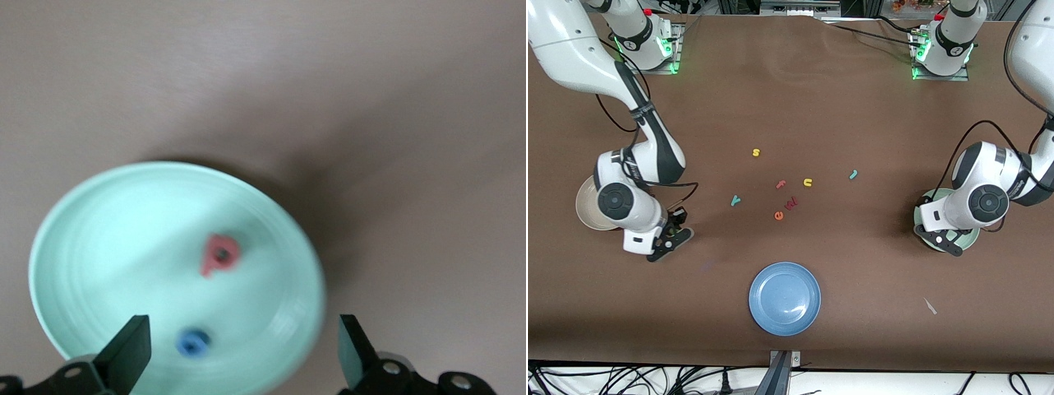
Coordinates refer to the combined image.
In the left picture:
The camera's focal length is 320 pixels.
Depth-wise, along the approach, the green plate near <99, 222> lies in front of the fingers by 0.053 meters.
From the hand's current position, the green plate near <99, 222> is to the left.
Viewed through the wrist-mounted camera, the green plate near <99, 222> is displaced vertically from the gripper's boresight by 0.043 meters up.
